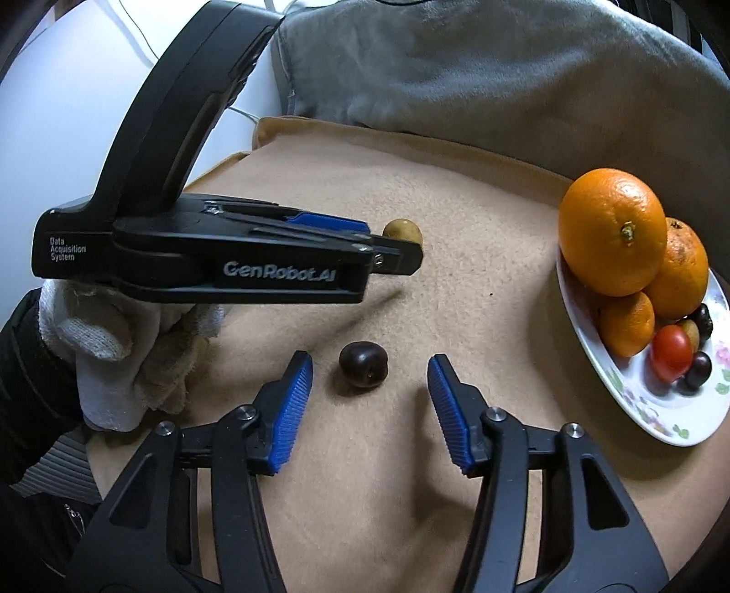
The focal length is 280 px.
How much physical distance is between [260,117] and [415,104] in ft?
0.848

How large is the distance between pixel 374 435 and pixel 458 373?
0.167 ft

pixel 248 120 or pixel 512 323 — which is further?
pixel 248 120

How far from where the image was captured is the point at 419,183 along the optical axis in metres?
0.232

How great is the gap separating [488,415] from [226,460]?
0.247 feet

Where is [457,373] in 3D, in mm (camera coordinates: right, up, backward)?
(45, -42, -131)

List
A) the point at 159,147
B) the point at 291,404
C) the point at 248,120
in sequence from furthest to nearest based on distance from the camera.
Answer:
the point at 248,120
the point at 291,404
the point at 159,147

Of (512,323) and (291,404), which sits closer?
(291,404)

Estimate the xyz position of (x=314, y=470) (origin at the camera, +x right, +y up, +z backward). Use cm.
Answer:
(-2.5, -8.6, -11.0)

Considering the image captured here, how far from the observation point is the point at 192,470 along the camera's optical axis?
63mm

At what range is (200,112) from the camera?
61 millimetres

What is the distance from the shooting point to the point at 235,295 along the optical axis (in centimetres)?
7.4

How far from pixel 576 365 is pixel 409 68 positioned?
27.2 cm

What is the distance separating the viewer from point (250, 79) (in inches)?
11.93

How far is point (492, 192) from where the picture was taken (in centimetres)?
21.0

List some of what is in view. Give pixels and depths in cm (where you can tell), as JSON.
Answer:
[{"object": "white glove", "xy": [119, 346]}, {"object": "red tomato", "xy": [670, 352]}, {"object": "flowered plate", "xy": [657, 419]}, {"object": "dark round fruit", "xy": [363, 365], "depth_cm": 12.5}, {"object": "olive-brown fruit", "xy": [404, 230], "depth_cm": 16.7}]

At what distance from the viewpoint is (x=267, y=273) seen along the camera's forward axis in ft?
0.248

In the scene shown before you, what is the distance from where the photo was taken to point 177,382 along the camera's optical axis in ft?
0.355
